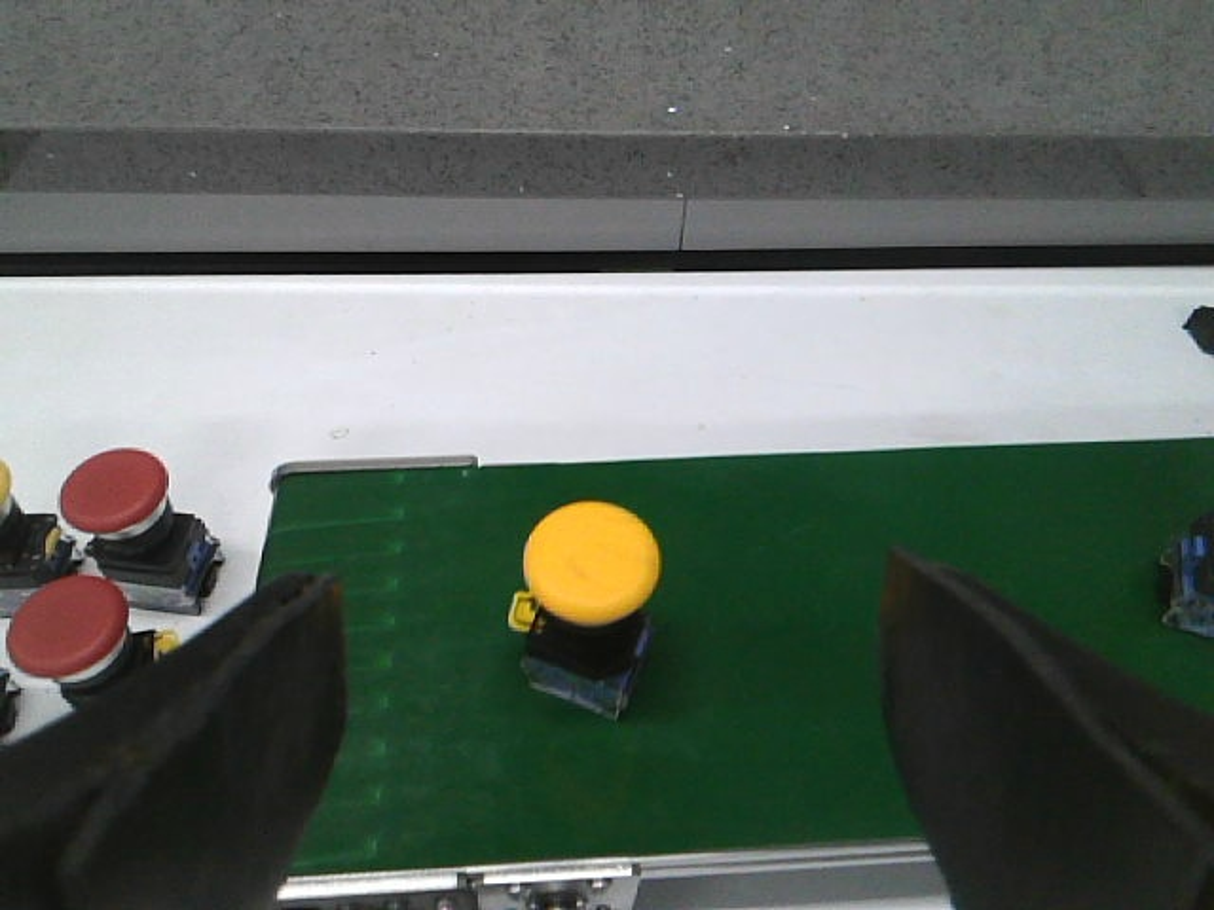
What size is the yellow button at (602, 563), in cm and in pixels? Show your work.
Physical size ~ 3.8 cm
Edge pixels: (524, 563), (659, 563)
Size in the image = 659 - 524 = 135 px
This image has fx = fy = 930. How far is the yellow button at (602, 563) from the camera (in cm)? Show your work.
Depth = focal length * physical size / size in the image = 930 * 3.8 / 135 = 26.2 cm
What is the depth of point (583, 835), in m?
0.279
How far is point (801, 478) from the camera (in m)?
0.365
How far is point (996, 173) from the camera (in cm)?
48.6
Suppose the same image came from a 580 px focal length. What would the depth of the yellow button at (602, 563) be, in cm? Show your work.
Depth = focal length * physical size / size in the image = 580 * 3.8 / 135 = 16.3 cm
